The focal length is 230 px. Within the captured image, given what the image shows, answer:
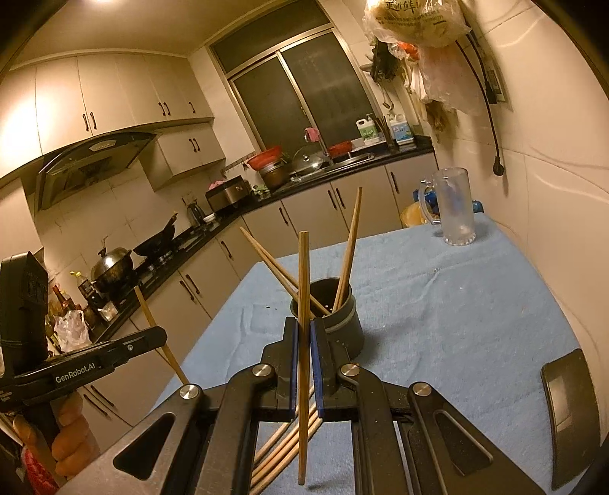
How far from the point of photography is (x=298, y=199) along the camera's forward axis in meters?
1.543

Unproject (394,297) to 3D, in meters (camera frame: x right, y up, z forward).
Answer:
(0.162, -0.059, 0.375)

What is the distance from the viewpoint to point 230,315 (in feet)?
1.773

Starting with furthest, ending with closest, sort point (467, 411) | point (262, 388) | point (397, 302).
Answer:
point (397, 302) → point (467, 411) → point (262, 388)

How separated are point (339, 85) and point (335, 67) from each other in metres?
0.190

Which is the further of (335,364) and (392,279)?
(392,279)

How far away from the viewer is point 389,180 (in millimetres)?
1310

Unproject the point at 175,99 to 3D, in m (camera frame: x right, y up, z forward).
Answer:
(-1.031, 1.349, 1.369)

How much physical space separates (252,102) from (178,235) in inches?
54.38

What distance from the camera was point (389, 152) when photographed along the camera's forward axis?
4.325 ft

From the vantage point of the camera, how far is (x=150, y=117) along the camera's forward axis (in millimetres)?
1149

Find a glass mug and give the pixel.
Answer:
[455, 208]

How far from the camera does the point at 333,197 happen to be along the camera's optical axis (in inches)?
58.00

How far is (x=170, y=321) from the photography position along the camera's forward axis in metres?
1.004

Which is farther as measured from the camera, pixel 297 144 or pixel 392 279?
pixel 297 144

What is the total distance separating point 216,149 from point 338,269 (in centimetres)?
197.5

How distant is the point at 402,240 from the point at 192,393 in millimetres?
546

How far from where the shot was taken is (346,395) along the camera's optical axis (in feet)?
0.237
